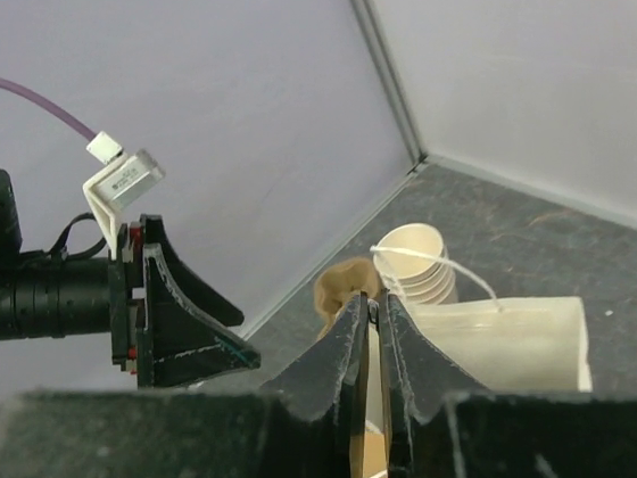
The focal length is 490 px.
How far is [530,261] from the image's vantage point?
72.0 cm

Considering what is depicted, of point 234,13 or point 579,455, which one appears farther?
point 234,13

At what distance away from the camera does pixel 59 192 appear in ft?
2.342

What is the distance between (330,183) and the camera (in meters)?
0.967

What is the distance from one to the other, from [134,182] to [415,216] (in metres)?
0.631

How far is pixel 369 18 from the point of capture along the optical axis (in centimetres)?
86.4

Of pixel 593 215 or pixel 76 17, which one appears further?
pixel 593 215

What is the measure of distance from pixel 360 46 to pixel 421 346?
2.882 ft

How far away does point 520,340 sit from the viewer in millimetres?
410

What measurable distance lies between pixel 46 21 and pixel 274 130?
1.131 feet

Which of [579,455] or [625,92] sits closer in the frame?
[579,455]

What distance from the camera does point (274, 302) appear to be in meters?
0.914

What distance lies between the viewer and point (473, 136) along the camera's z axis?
0.879 meters

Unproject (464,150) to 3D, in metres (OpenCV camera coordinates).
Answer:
(0.284, -0.171, 0.927)

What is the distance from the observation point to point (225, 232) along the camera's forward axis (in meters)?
0.877

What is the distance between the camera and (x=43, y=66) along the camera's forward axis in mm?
652

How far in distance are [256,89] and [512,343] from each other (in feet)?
1.916

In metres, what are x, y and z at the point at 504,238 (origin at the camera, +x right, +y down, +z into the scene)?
(0.305, -0.001, 0.773)

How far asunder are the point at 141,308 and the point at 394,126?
2.502 ft

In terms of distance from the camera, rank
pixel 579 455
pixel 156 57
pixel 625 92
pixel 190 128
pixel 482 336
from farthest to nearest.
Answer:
1. pixel 190 128
2. pixel 156 57
3. pixel 625 92
4. pixel 482 336
5. pixel 579 455

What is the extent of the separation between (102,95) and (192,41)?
0.146 meters

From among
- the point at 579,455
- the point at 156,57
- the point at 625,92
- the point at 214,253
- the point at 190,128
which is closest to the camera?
the point at 579,455

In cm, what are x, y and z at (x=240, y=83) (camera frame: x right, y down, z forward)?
(-11.9, -24.4, 79.6)
